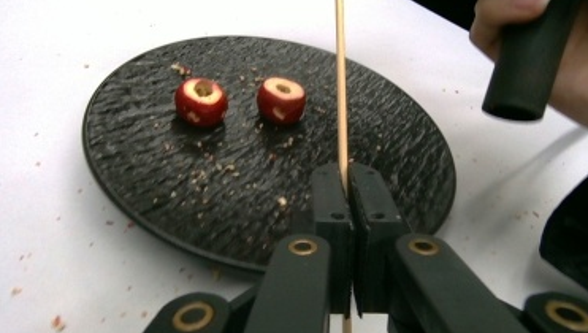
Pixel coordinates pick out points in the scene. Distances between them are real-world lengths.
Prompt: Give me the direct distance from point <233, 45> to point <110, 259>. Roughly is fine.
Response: Roughly 7 inches.

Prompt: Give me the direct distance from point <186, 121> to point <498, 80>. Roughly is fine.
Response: Roughly 6 inches.

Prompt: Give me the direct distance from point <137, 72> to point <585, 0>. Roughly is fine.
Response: Roughly 9 inches.

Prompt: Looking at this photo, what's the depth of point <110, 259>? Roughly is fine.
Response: Roughly 6 inches.

